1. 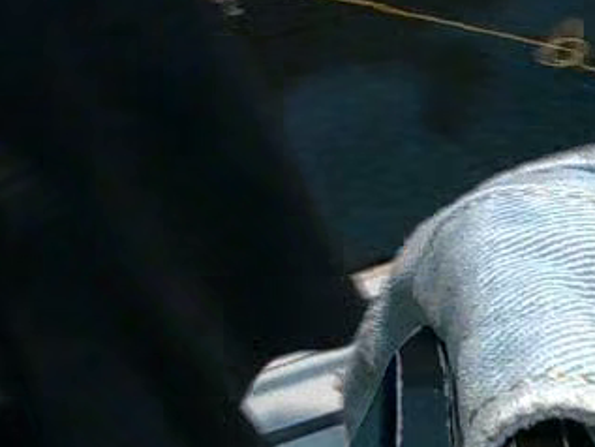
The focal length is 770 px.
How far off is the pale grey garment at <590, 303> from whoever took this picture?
roughly 82 mm
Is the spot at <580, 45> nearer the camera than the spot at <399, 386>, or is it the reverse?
the spot at <399, 386>
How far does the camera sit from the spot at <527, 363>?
roughly 75 mm
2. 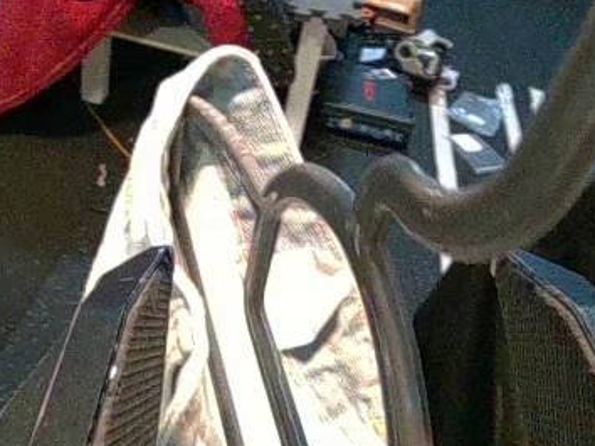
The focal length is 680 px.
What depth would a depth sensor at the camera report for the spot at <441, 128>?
roughly 1706 mm
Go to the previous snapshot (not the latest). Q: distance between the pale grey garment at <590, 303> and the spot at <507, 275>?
roughly 11 mm
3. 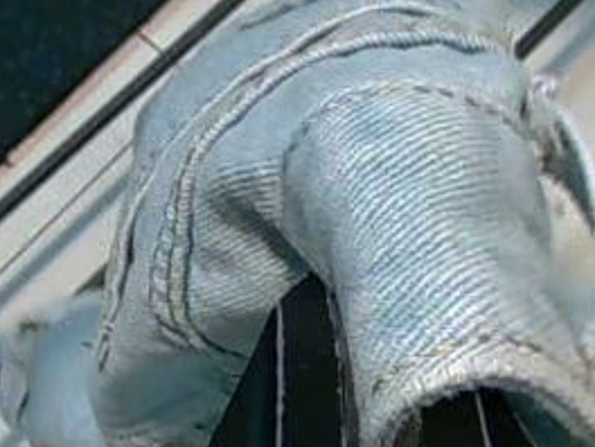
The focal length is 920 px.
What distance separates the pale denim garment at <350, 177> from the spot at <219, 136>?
roughly 36 mm
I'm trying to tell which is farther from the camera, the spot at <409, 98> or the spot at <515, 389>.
the spot at <409, 98>
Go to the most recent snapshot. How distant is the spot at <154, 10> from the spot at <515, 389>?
roughly 889 mm
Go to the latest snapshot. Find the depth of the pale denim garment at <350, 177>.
roughly 94 mm
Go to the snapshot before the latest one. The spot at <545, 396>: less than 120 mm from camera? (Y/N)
Y
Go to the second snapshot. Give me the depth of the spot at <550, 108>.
roughly 69 mm
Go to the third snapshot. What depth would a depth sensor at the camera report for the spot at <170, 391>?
roughly 139 mm
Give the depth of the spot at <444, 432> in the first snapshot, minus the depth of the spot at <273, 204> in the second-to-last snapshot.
-91 mm
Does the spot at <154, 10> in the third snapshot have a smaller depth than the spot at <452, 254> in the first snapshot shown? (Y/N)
N
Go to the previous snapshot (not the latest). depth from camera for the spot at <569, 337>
roughly 86 mm
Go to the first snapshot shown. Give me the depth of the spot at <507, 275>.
roughly 90 mm
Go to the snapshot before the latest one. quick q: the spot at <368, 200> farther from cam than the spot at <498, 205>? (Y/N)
Y
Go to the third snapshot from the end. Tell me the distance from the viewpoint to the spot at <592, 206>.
roughly 101 mm
